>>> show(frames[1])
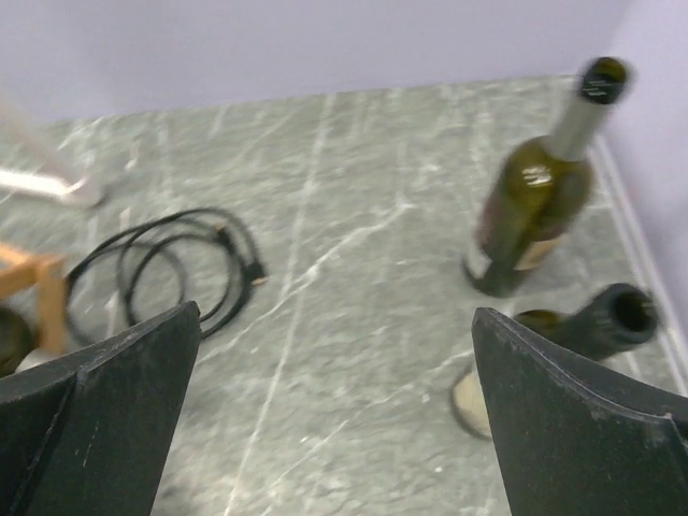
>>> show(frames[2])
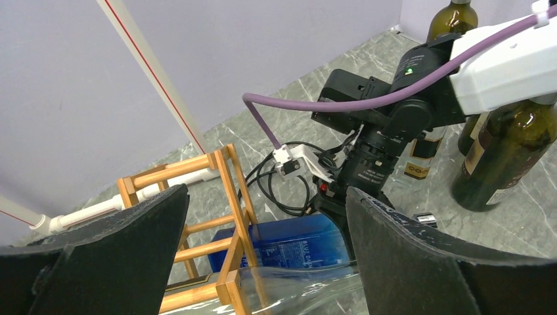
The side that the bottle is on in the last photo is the right.
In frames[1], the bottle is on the right.
